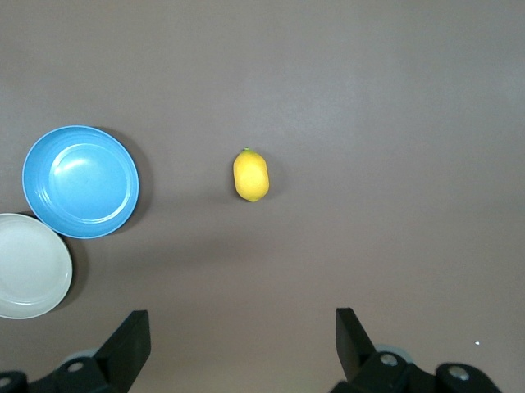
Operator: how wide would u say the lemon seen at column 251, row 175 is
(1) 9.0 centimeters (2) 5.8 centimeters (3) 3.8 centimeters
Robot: 2
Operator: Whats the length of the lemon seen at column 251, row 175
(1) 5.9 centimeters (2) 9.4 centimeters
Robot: 2
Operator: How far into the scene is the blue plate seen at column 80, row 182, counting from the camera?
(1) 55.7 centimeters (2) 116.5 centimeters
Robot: 1
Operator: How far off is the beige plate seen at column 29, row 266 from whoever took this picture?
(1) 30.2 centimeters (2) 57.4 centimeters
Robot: 2
